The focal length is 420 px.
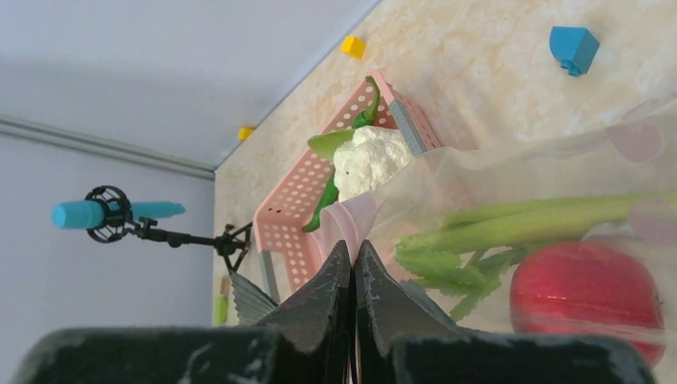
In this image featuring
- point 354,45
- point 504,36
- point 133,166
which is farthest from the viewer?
point 133,166

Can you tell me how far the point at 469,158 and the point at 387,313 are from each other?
14.03 inches

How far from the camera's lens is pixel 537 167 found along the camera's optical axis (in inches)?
14.70

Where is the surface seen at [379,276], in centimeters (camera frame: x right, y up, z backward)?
(1.1, -2.2, -10.6)

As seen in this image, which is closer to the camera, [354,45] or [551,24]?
[551,24]

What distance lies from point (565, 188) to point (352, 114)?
0.855 feet

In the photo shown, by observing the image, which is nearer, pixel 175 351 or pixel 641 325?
pixel 175 351

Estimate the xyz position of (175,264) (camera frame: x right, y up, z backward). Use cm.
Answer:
(-35.6, -15.9, -93.5)

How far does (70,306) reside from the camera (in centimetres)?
78.2

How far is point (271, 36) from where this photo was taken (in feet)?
2.350

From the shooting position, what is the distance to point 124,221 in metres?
0.693

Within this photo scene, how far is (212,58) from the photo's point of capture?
29.52 inches

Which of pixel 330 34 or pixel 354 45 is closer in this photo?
pixel 354 45

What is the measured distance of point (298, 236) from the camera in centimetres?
64.4

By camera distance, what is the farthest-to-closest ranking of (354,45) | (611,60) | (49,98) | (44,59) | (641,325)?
(49,98) → (44,59) → (354,45) → (611,60) → (641,325)

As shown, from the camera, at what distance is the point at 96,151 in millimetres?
917

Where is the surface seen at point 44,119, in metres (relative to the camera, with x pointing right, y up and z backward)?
(-0.580, 0.143, -0.851)

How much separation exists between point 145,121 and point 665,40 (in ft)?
2.887

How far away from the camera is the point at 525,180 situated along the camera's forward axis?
14.86 inches

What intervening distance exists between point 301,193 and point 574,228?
0.387 m

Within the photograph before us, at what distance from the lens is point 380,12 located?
24.64 inches

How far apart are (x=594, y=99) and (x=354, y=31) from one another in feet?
1.371

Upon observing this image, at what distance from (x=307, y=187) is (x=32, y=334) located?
1.819ft
